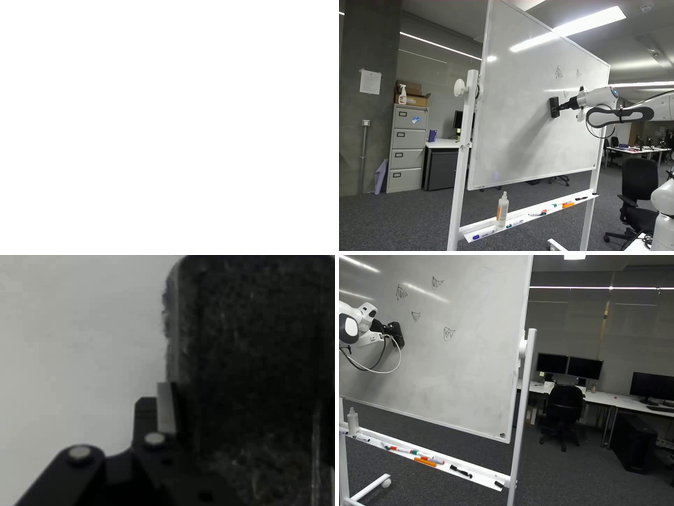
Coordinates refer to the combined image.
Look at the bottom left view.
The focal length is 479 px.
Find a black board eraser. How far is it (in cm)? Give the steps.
Pixel: (256, 326)
Edge pixels: (175, 386), (333, 386)
Size in the image = 333 − 175 = 158 px
True size ≈ 4.9 cm
Depth = focal length × true size / size in the image = 479 × 4.9 / 158 = 14.9 cm
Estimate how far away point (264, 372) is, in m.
0.146
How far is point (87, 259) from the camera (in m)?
0.172
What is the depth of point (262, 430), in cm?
14.7
